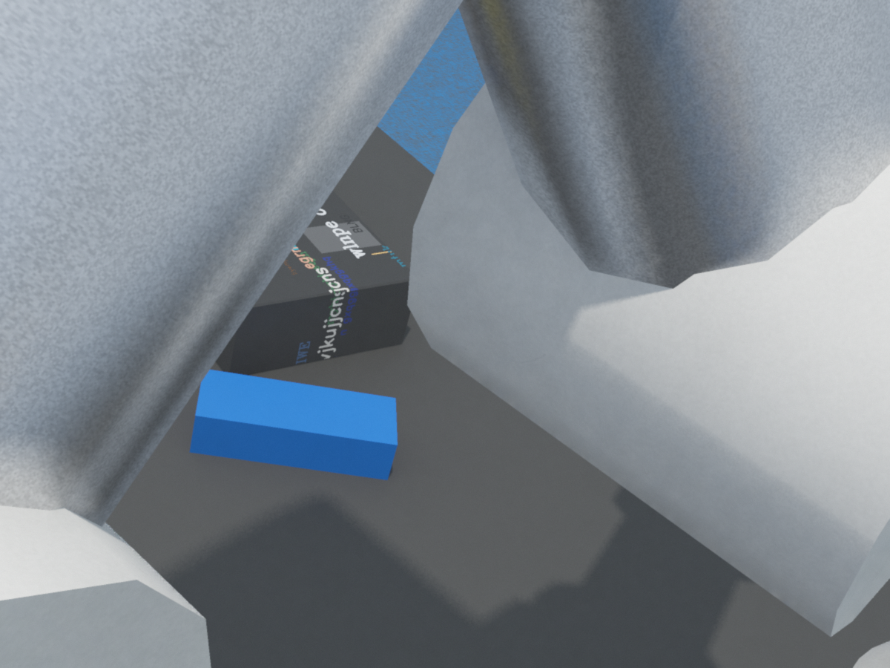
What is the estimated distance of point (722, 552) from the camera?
215mm

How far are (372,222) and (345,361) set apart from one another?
0.431 feet

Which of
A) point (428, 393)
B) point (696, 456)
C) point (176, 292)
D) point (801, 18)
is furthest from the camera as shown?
point (428, 393)

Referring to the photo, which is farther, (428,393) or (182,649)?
(428,393)

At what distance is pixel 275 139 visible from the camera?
0.450 ft

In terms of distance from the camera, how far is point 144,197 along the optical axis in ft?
0.43

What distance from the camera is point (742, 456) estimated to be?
7.48 inches

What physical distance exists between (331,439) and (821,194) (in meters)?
0.32

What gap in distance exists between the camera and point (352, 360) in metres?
0.56

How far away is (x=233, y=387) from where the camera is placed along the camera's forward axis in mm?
491

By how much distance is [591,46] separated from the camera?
17.0 cm

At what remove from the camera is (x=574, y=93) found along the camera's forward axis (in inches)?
6.97

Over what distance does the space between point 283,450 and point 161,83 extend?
0.37m

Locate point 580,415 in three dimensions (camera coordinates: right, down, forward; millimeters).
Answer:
(24, 14, 213)

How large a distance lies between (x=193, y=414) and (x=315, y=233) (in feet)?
0.37

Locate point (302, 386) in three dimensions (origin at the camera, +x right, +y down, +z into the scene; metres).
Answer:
(-0.058, 0.022, 0.502)

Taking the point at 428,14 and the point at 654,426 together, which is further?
the point at 654,426

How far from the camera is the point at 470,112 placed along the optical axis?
21.2cm

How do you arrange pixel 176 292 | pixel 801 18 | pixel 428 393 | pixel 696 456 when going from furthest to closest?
pixel 428 393
pixel 696 456
pixel 801 18
pixel 176 292

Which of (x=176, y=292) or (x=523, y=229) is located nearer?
(x=176, y=292)

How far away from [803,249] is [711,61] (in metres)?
0.04

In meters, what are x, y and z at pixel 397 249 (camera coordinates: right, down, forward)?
(-0.025, -0.045, 0.647)
